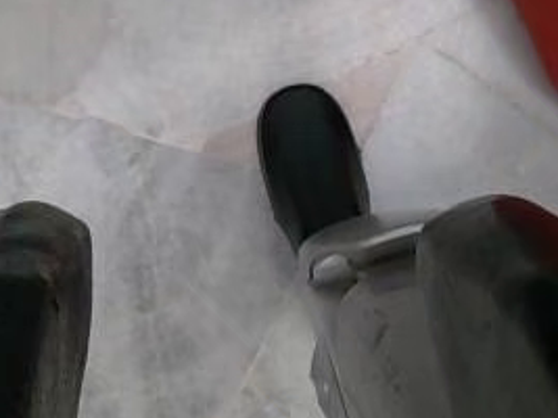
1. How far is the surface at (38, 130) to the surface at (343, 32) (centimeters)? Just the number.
23.3
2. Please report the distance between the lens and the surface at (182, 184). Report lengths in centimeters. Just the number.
61.9
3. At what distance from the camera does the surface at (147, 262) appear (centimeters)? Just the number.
62.4
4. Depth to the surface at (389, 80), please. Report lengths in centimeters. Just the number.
61.9
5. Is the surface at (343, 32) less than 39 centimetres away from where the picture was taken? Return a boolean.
False
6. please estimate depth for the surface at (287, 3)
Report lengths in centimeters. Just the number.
60.8
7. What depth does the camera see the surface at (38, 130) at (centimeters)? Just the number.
60.8
